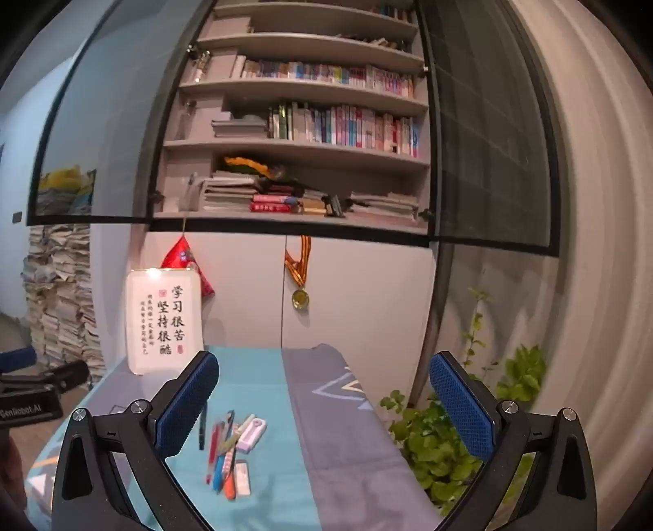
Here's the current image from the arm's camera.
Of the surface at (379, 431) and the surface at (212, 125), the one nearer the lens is the surface at (379, 431).
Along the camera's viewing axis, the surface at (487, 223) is 0.631 m out.
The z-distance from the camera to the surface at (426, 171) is 0.855 m.
